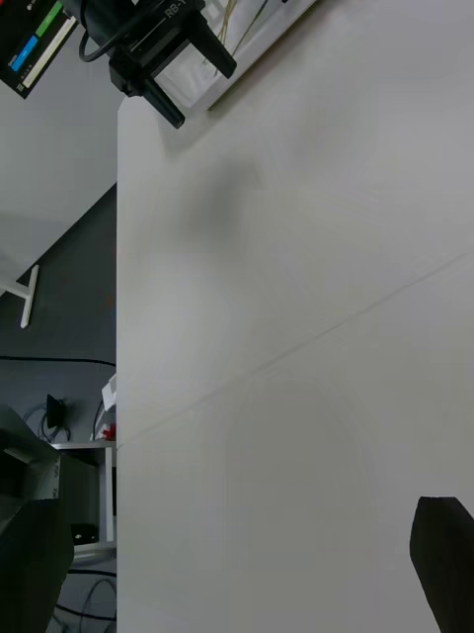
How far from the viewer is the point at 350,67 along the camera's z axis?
17.80 inches

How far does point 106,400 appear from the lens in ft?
5.554

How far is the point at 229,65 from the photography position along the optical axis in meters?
0.415

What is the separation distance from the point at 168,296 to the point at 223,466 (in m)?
0.238

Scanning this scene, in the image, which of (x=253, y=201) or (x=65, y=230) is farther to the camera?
(x=65, y=230)

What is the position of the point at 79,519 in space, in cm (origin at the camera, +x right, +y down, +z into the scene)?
(-24.4, 32.3, 61.6)

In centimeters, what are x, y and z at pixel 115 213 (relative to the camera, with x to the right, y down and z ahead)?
(-76.9, -68.8, 254.7)

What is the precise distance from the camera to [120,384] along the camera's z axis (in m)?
0.498

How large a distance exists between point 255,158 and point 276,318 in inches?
9.62

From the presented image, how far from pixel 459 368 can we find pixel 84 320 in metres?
2.229

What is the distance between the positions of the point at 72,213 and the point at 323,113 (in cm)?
269.7

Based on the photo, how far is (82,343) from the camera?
2163mm

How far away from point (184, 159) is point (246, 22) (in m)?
0.274

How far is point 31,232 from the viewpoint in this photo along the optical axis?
2.824 m

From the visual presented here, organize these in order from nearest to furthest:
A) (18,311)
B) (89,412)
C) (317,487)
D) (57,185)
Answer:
(317,487), (89,412), (57,185), (18,311)

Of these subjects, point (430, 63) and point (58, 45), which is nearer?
point (430, 63)

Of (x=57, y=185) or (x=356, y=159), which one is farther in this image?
(x=57, y=185)

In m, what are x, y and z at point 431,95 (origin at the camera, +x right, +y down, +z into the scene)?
(0.187, -0.209, 0.361)

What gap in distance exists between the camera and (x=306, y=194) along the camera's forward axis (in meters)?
0.415

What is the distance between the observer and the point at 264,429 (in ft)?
1.096

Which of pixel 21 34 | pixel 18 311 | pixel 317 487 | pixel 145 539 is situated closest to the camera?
pixel 317 487

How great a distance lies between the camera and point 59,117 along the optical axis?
2.227 metres

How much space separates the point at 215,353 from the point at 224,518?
156mm
